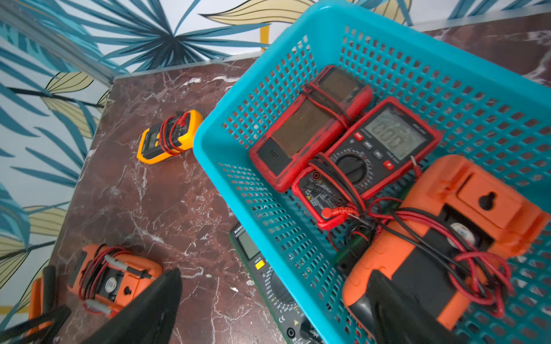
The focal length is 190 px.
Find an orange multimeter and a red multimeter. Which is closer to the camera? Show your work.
Orange multimeter: pixel (456, 191), depth ≈ 17.1 cm
Red multimeter: pixel (307, 129), depth ≈ 27.9 cm
Depths: 17.1 < 27.9
Closer to the camera: orange multimeter
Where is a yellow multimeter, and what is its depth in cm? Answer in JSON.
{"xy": [180, 125], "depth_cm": 35.4}
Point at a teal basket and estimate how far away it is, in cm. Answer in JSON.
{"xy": [488, 109], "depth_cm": 18.6}
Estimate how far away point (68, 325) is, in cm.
37.8
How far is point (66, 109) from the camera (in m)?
0.519
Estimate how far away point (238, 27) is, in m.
0.388
